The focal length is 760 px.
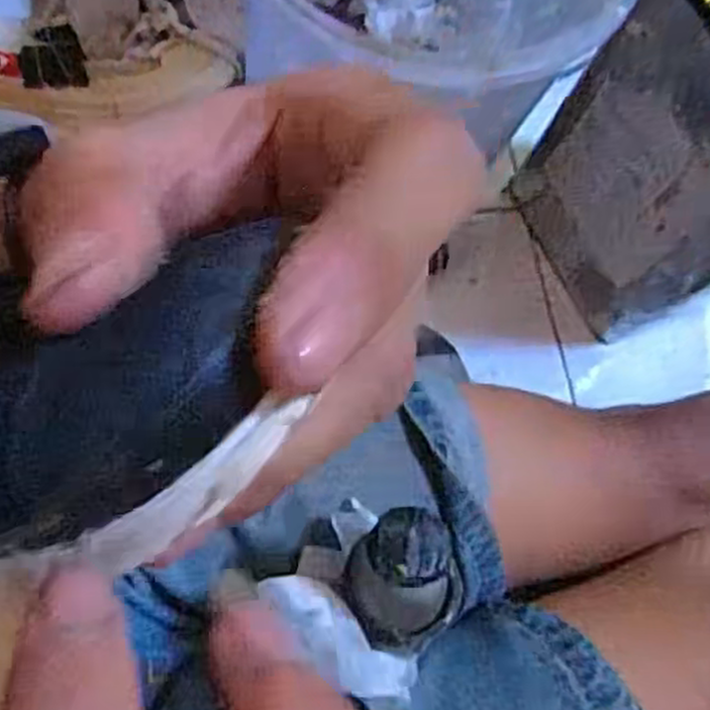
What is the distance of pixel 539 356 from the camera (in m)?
0.627

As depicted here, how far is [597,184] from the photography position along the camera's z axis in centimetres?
61.9

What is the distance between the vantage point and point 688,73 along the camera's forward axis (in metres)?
0.510

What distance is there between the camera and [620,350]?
641 millimetres

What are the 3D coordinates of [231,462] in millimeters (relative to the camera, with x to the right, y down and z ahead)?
(-18, 15, 101)

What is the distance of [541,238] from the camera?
677mm

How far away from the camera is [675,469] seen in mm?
505

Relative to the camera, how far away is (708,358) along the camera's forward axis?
2.123 feet

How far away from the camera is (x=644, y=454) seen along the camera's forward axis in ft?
1.657

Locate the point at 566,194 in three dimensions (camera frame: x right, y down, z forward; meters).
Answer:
(0.159, -0.126, 0.658)

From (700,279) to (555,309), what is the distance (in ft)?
0.416

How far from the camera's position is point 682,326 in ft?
2.129

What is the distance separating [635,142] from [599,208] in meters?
0.065

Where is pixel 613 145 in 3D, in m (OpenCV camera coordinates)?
(0.174, -0.147, 0.593)
